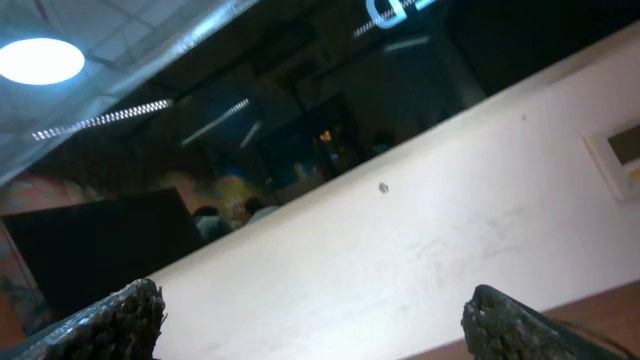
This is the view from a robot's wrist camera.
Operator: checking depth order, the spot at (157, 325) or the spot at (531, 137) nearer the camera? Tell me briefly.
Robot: It's the spot at (157, 325).
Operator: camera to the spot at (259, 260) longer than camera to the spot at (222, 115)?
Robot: No
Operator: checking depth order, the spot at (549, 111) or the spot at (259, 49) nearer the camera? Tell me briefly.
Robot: The spot at (549, 111) is closest.
